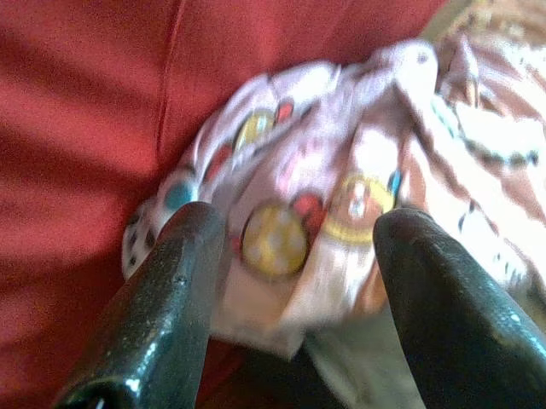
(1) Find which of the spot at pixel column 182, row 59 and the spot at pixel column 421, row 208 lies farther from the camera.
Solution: spot at pixel column 421, row 208
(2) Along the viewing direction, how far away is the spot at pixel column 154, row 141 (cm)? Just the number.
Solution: 29.6
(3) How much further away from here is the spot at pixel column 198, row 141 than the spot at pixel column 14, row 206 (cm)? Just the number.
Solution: 11.1
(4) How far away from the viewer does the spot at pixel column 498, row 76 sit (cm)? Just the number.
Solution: 58.7
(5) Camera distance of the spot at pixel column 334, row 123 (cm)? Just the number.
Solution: 37.0
